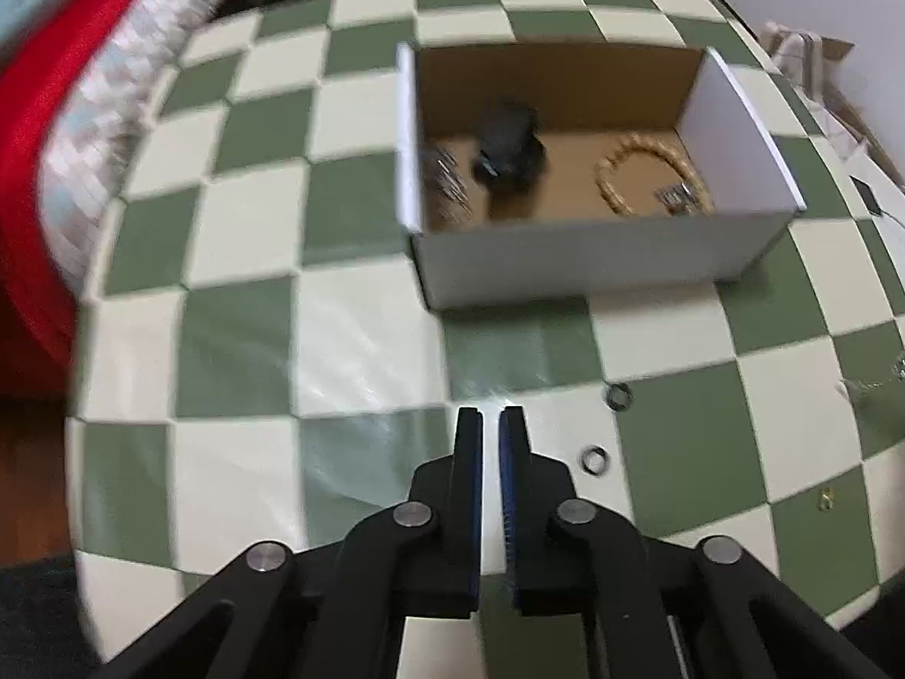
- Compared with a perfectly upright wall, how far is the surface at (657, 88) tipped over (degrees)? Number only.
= 4
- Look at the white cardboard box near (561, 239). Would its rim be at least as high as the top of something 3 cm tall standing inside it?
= yes
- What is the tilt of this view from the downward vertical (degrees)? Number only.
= 20
